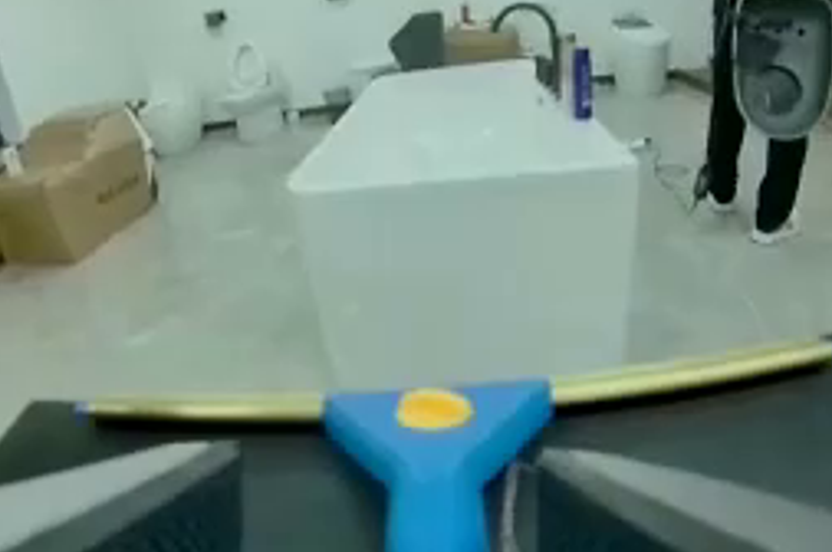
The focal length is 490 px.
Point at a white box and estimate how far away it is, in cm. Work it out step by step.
Position in the image: (462, 198)
Edge pixels: (297, 232), (635, 210)
Apparent size = √((635 − 297)² + (232 − 210)²) = 339 px
Real size ≈ 72.3 cm
Distance from the camera = focal length × real size ÷ apparent size = 490 × 72.3 ÷ 339 = 104.5 cm
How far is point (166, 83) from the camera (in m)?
4.203
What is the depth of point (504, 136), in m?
1.204
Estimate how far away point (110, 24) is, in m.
4.085
